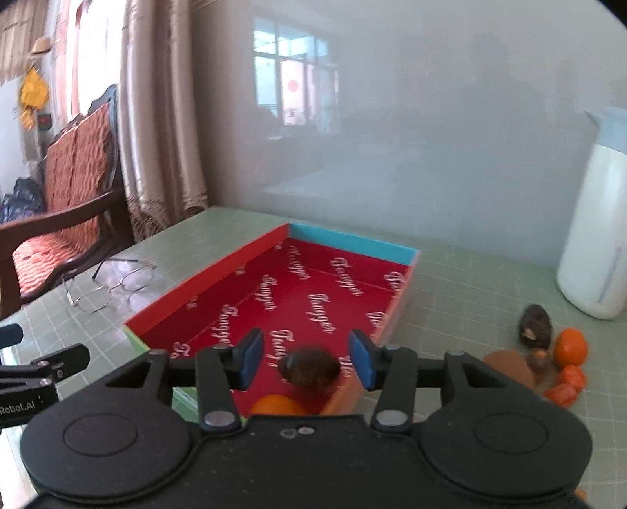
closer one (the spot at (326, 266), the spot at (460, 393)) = the spot at (460, 393)
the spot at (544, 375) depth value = 18 centimeters
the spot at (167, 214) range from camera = 67 centimeters
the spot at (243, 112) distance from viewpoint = 58 centimeters
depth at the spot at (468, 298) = 32 centimeters
